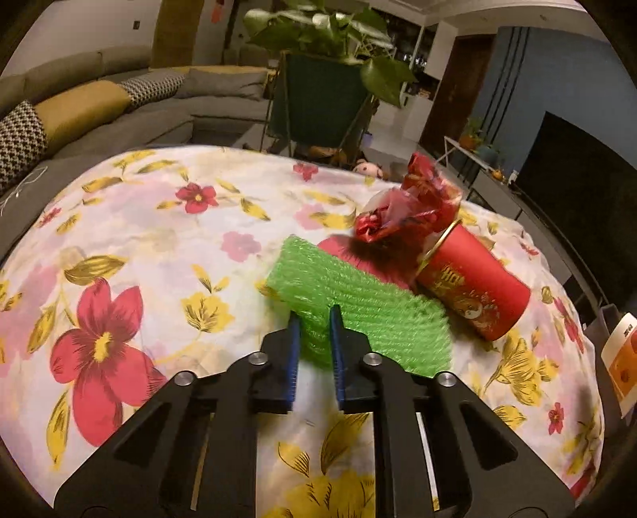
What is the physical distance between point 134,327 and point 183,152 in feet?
0.69

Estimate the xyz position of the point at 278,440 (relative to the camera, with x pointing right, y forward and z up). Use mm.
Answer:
(-16, 80, -79)

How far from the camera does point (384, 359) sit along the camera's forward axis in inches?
2.97

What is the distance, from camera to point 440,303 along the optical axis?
0.15 meters

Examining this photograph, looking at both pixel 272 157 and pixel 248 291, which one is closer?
pixel 248 291

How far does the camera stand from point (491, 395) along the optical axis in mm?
114

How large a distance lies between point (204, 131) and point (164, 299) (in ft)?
4.25

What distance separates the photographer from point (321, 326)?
110 millimetres

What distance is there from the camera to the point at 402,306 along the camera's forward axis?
0.14 meters

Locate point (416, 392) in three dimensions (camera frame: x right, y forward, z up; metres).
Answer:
(0.032, 0.065, -0.044)

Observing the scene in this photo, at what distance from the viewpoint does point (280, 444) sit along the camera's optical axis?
0.258ft

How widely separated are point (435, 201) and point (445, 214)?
0.01 meters

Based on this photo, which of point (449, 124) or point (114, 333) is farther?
point (449, 124)

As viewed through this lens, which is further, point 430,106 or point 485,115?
point 430,106

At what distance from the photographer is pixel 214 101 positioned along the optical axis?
117.7 centimetres

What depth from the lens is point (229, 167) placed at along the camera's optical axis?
0.739 feet

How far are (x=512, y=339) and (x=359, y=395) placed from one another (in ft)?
0.58

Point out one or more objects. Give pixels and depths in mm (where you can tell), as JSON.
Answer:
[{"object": "flowered cloth", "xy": [167, 238], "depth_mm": 138}, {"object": "green foam net", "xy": [358, 307]}, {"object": "crumpled red wrapper", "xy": [410, 210], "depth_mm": 169}, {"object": "red canister", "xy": [474, 290], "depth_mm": 134}]
